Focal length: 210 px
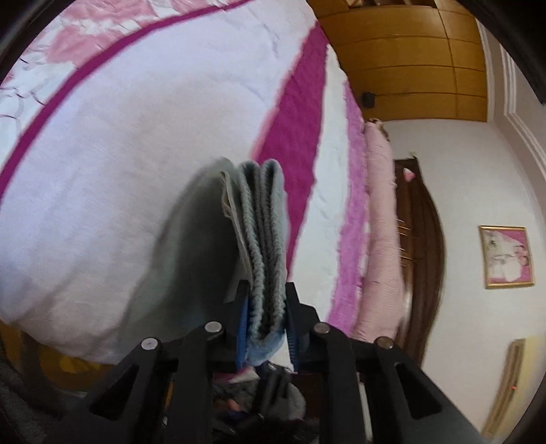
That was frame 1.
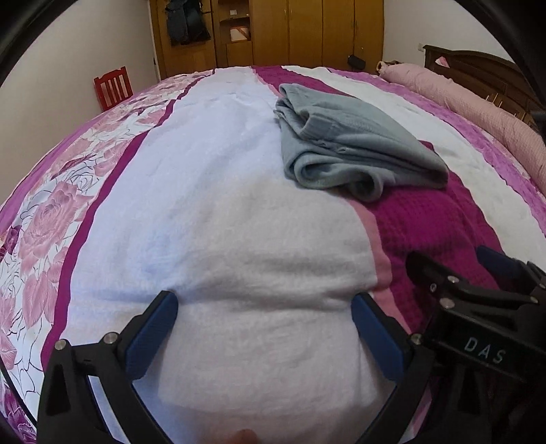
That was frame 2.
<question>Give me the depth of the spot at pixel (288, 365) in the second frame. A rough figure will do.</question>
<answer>3 inches</answer>
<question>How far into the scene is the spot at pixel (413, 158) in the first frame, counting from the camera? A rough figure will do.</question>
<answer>68 inches</answer>
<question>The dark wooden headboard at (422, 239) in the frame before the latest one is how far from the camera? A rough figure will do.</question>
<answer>52 inches</answer>
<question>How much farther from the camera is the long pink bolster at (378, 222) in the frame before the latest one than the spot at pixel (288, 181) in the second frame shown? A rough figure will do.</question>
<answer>34 inches</answer>
